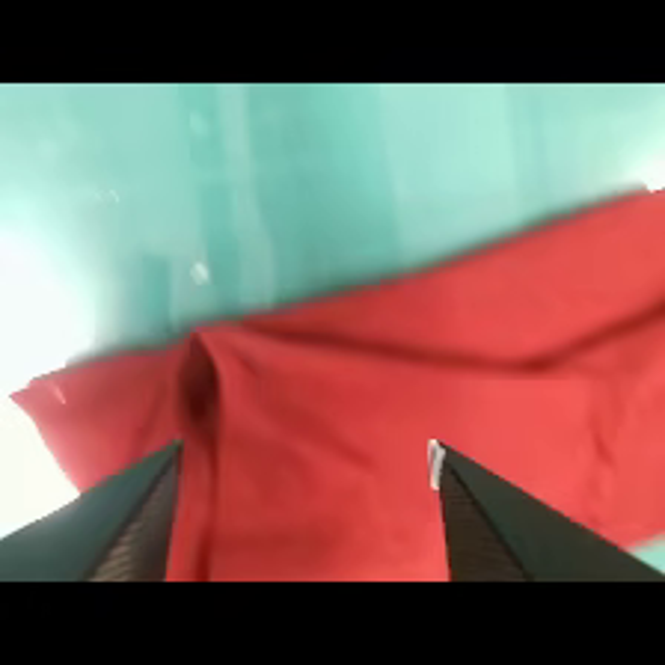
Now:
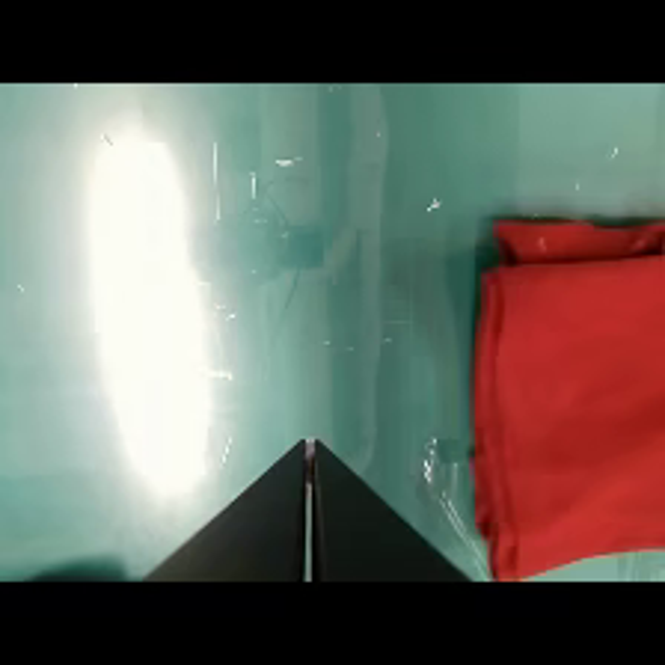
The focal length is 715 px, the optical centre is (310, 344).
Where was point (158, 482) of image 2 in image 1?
out of view
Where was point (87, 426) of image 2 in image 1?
out of view
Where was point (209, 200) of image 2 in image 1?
out of view
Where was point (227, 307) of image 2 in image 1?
out of view
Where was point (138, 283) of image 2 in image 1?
out of view
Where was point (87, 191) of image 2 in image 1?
out of view
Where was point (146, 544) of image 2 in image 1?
out of view
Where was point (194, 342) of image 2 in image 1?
out of view
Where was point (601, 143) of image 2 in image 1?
[371, 164]
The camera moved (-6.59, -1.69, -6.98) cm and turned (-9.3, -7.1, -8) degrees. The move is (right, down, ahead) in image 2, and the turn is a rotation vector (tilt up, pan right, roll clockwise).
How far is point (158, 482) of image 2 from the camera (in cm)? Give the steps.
In image 1: out of view, so can't triangulate
Depth by eye ~ 37.8 cm
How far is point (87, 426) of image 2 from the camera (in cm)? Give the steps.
In image 1: out of view, so can't triangulate
Depth by eye ~ 36.8 cm
